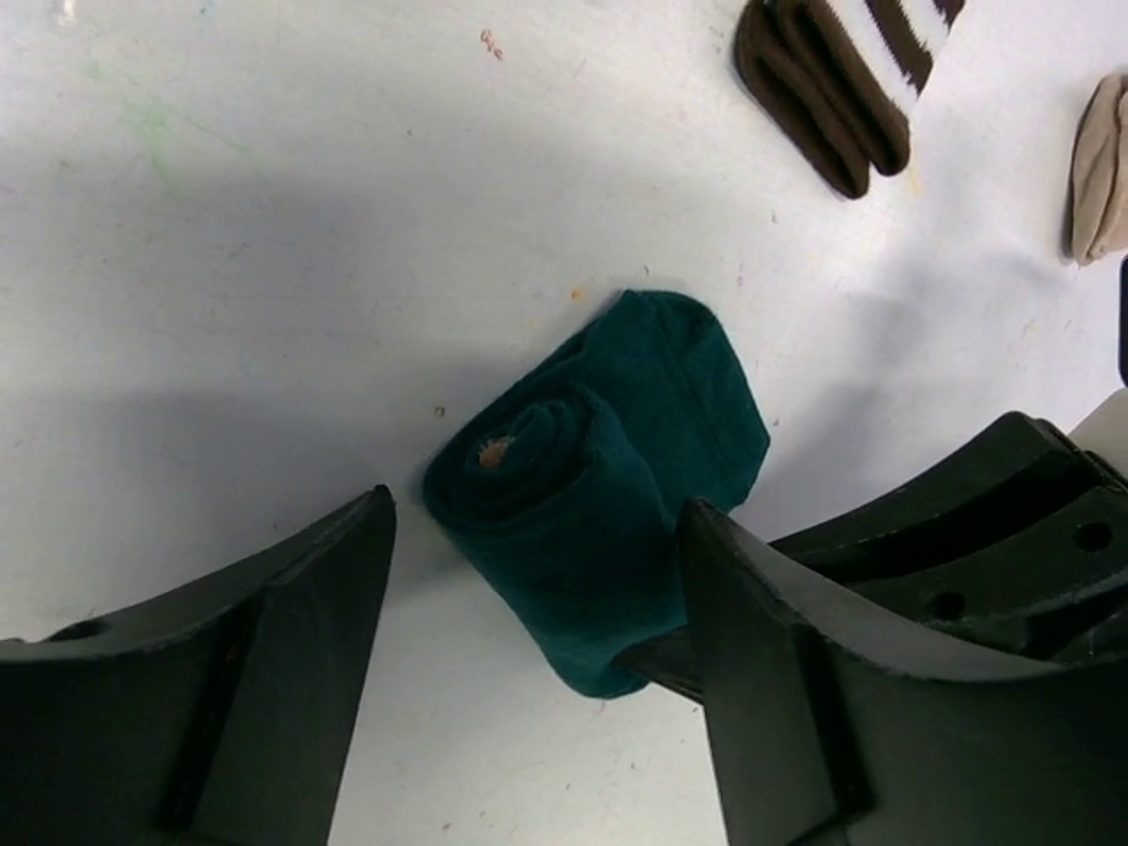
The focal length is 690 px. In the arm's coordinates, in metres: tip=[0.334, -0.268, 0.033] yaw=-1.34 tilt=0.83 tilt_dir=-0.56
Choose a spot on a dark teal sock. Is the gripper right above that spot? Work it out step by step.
Dark teal sock: at (561, 489)
Going straight down, the gripper lands at: (529, 506)
Gap right in the image ≈ 0.007 m
Gap up in the image ≈ 0.003 m
Image right, in the arm's axes = (cos(yaw), sin(yaw)) = (cos(-1.34), sin(-1.34)) = (0.229, -0.973)
Image up, in the arm's axes = (-sin(yaw), cos(yaw)) = (0.973, 0.229)
Move = gap right * image right + gap up * image up = 0.007 * (0.229, -0.973) + 0.003 * (0.973, 0.229) = (0.005, -0.006) m
Target = tip + move = (0.334, -0.268) + (0.005, -0.006) = (0.339, -0.274) m
Distance to move = sqrt(0.005^2 + (-0.006)^2) = 0.008 m
Lined up (within 0.02 m)? 0.008 < 0.02, so yes
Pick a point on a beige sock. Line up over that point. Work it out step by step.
Beige sock: at (1098, 189)
Going straight down, the gripper lands at: (529, 506)
Gap right in the image ≈ 0.291 m
Gap up in the image ≈ 0.068 m
Image right, in the arm's axes = (cos(yaw), sin(yaw)) = (cos(-1.34), sin(-1.34)) = (0.229, -0.973)
Image up, in the arm's axes = (-sin(yaw), cos(yaw)) = (0.973, 0.229)
Move = gap right * image right + gap up * image up = 0.291 * (0.229, -0.973) + 0.068 * (0.973, 0.229) = (0.133, -0.268) m
Target = tip + move = (0.334, -0.268) + (0.133, -0.268) = (0.467, -0.536) m
Distance to move = sqrt(0.133^2 + (-0.268)^2) = 0.299 m
Lined up to begin with (within 0.02 m)? 0.299 >= 0.02, so no
